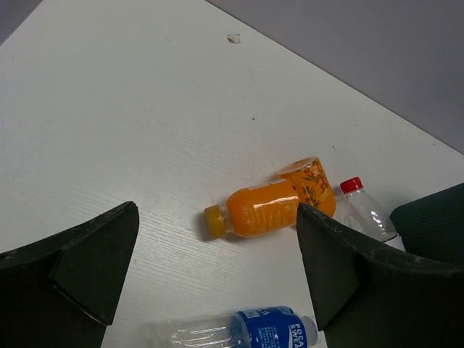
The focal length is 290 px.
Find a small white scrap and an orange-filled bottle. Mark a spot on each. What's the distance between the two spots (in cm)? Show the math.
Small white scrap: at (233, 38), depth: about 51.1 cm
Orange-filled bottle: at (257, 210), depth: about 34.5 cm
Difference in the image plane: about 29.2 cm
Depth difference = 51.1 - 34.5 = 16.6 cm
Distance = sqrt(difference in the image plane^2 + depth difference^2) = sqrt(29.2^2 + 16.6^2) = 33.6 cm
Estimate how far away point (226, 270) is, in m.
0.367
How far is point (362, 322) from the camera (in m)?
0.077
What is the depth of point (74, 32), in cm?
39.9
